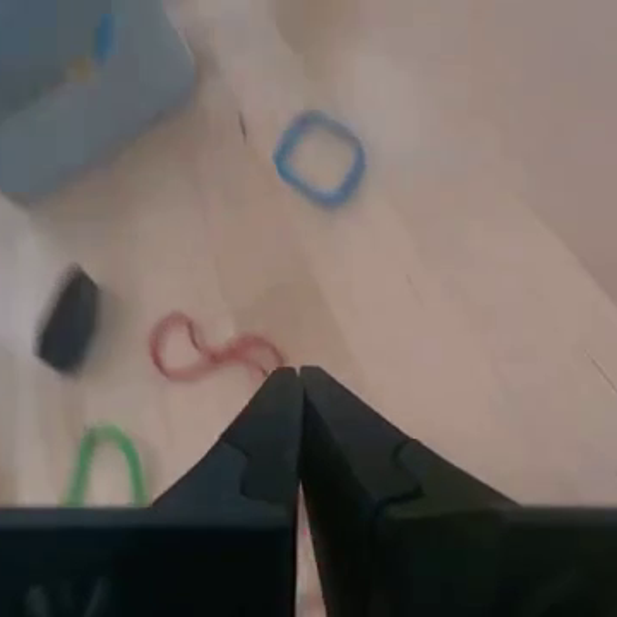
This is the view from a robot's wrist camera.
I'd like the real length of the small black block at (67, 331), please. [centimetres] Round it. Return JSON.
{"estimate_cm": 5}
Is the small black block at (67, 331) small enough across to fit a 4 cm opening? Return JSON.
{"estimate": true}
Which is at a greater distance from the camera, the small black block at (67, 331) or the pale grey-white shallow plastic bin? Return JSON.
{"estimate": "pale grey-white shallow plastic bin"}
